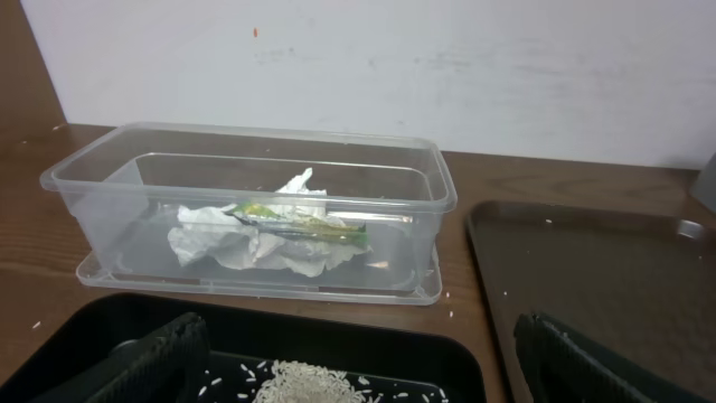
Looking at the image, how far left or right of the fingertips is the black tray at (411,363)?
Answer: right: 1.4 inches
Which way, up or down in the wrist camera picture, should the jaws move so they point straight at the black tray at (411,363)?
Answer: down
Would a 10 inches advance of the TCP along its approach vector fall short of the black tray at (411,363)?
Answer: no
